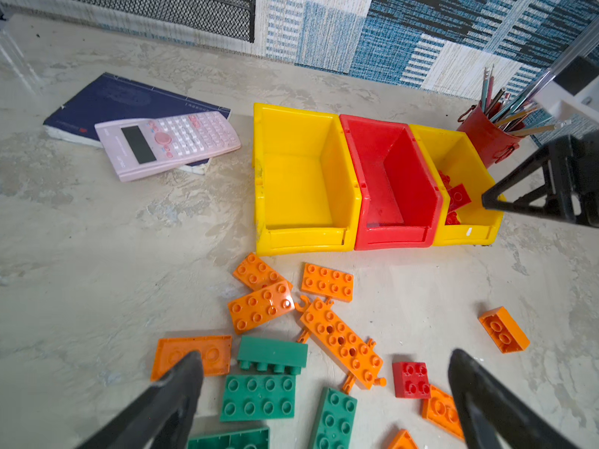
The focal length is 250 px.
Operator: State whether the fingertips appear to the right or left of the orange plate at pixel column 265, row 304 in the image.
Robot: right
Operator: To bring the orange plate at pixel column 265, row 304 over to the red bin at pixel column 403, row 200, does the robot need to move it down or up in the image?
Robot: up
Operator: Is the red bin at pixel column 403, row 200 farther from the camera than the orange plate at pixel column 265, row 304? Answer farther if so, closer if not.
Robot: farther
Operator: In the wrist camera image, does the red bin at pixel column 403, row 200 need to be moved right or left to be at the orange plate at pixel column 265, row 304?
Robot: left
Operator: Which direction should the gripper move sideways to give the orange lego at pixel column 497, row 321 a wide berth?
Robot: left
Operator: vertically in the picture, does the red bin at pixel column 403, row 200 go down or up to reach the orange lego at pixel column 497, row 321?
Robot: down
